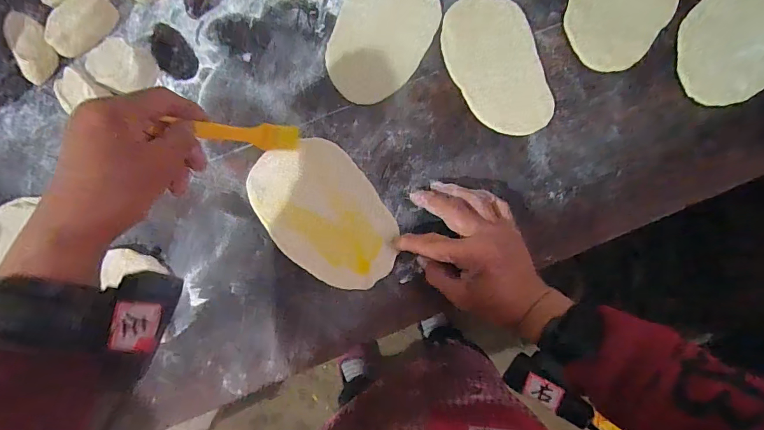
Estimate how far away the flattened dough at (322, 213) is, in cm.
38.4
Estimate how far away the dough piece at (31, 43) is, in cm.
39.7
